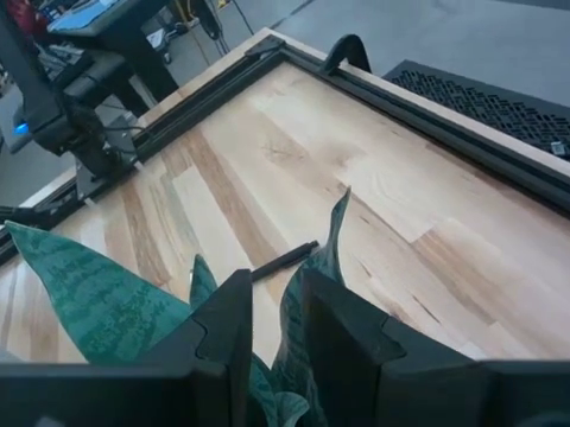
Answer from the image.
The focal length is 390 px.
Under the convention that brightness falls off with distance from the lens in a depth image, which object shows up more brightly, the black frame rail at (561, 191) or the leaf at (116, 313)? The leaf
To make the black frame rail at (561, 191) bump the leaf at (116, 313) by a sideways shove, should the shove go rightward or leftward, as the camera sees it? Leftward
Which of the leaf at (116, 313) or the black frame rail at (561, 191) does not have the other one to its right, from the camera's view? The black frame rail
